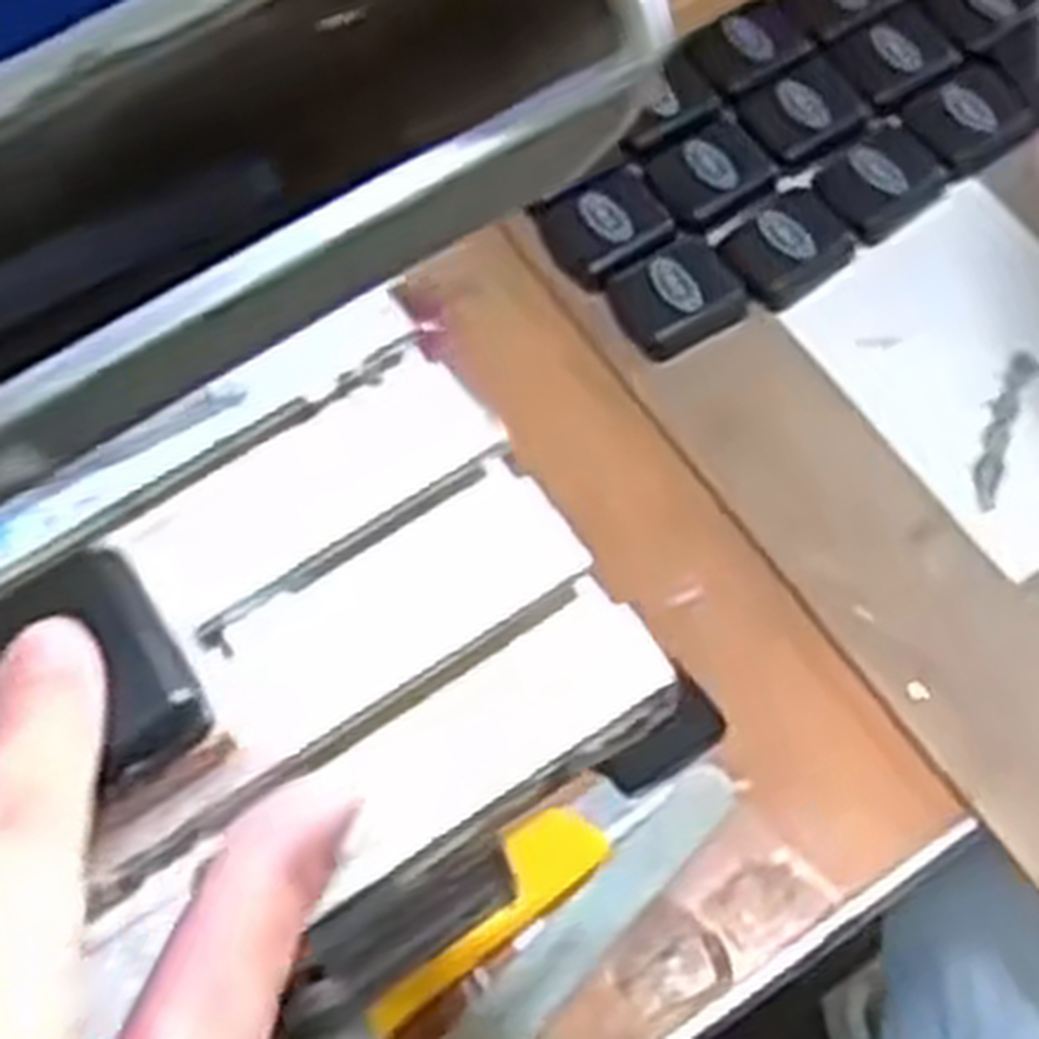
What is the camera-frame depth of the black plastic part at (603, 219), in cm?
66.0
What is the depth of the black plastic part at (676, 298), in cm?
64.5
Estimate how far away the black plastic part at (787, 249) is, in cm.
65.2
